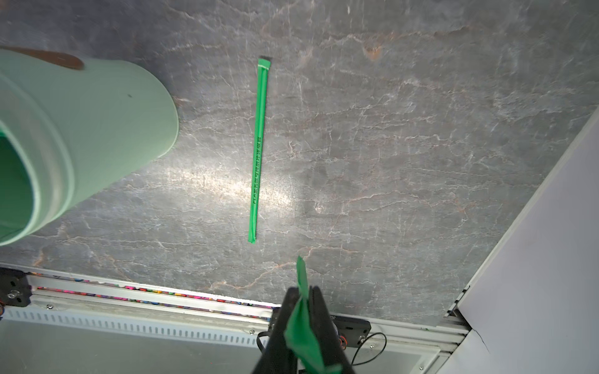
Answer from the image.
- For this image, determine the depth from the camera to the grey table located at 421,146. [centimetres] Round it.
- 28 centimetres
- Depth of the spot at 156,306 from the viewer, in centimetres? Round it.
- 38 centimetres
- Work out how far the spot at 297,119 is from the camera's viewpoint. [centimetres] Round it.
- 26 centimetres
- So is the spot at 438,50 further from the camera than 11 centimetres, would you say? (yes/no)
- yes
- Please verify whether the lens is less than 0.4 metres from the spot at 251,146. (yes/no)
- yes
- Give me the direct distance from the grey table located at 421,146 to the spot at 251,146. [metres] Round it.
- 0.23 metres
